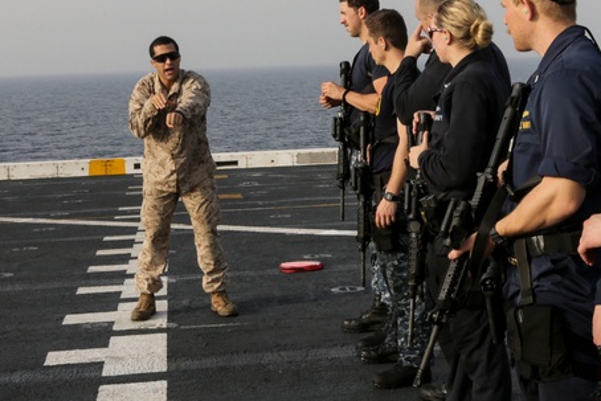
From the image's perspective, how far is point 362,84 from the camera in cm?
840

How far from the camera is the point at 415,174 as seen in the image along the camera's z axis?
6882 mm

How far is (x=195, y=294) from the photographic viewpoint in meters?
9.86

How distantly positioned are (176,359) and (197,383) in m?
0.62

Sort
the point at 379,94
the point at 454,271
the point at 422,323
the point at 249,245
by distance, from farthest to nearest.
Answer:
the point at 249,245 → the point at 379,94 → the point at 422,323 → the point at 454,271

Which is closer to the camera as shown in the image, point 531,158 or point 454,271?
point 531,158

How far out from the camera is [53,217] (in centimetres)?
1537

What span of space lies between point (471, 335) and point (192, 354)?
9.59ft

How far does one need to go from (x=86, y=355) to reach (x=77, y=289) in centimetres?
245

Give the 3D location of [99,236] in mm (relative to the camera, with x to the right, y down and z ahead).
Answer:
(-2270, 399, 13421)

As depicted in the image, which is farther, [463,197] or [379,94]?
[379,94]

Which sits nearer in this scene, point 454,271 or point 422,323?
point 454,271

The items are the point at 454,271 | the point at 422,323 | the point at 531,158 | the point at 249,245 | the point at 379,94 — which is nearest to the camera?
the point at 531,158

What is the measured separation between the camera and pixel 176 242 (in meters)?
12.8

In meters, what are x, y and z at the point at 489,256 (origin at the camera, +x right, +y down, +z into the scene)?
(0.82, 0.24, 5.01)

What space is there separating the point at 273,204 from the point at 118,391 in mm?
8954

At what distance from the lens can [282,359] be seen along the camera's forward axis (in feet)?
25.1

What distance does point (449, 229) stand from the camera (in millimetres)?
5082

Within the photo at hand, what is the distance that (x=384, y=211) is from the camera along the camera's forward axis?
682 cm

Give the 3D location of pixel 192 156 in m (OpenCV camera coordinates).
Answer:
(-0.83, -0.34, 9.02)

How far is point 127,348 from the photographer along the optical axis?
8.08 m

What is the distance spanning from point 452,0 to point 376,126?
7.23ft

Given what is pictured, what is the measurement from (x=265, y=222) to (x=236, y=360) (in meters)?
6.45
